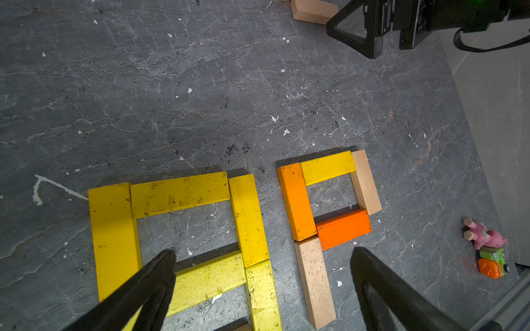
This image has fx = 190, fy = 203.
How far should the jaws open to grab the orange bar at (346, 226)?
0.032m
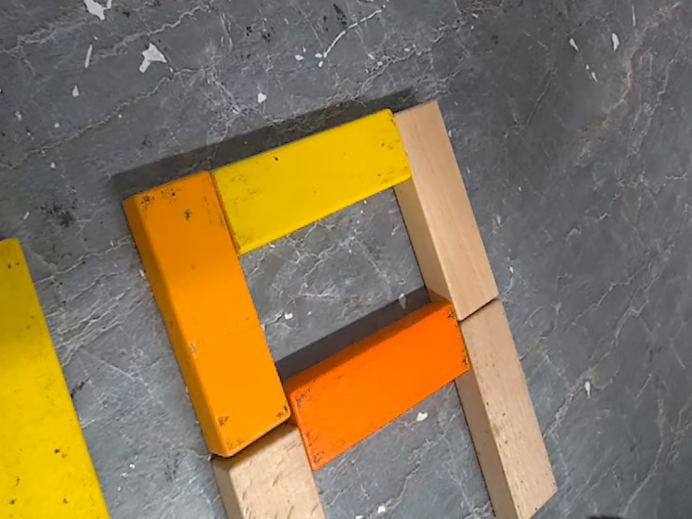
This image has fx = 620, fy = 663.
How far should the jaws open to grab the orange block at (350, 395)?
0.032m
